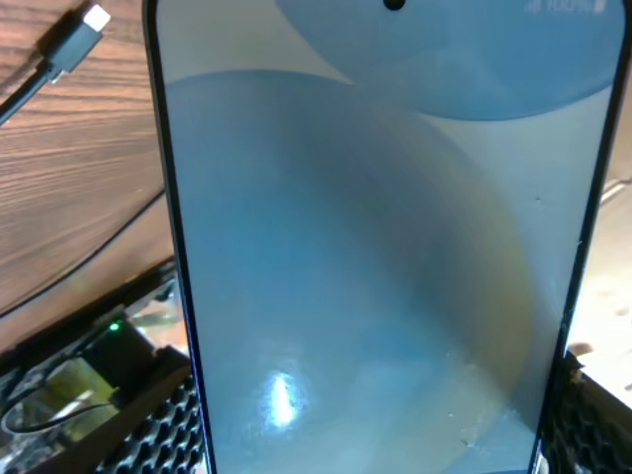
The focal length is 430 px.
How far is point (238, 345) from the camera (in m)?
0.085
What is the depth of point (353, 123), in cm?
7.3
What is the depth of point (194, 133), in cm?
7.3
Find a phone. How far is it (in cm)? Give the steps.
Position in the image: (386, 127)
Endpoints: (174, 237), (589, 237)
Size in pixels = 589 - 174 = 415 px
Physical size ≈ 7.6 cm
Distance = focal length · physical size / size in pixels = 430 · 7.6 / 415 = 7.9 cm
